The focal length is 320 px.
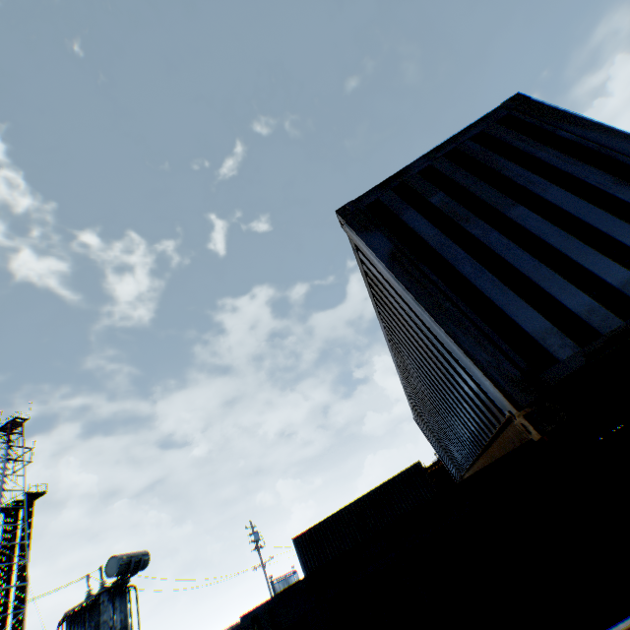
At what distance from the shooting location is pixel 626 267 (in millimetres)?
2486

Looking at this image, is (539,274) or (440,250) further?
(440,250)

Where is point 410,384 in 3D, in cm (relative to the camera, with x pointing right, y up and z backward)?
(231, -167, -759)

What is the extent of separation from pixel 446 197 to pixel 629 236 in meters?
1.55

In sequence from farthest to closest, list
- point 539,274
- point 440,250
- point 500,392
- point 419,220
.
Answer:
point 419,220 → point 440,250 → point 539,274 → point 500,392

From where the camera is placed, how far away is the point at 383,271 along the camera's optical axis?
340 centimetres

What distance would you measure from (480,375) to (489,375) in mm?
94

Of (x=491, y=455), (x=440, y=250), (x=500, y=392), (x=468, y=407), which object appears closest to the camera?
(x=500, y=392)

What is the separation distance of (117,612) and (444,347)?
18.5 m

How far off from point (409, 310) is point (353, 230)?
1.11 meters

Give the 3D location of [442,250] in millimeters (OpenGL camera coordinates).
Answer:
(1252, 633, -3094)

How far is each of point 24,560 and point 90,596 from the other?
3351 cm

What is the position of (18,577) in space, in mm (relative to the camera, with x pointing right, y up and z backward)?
(-32005, -28290, -33969)

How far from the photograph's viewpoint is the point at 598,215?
2.74 metres

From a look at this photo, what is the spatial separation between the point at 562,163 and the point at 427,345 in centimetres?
227

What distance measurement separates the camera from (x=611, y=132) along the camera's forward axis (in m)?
3.08

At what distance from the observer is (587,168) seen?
9.82ft

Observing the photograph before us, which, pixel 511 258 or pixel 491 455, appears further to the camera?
pixel 491 455

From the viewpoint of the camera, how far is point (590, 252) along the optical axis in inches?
103

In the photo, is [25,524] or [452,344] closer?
[452,344]

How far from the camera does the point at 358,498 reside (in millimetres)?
25484

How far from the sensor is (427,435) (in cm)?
1250

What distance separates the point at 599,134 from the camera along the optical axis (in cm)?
311
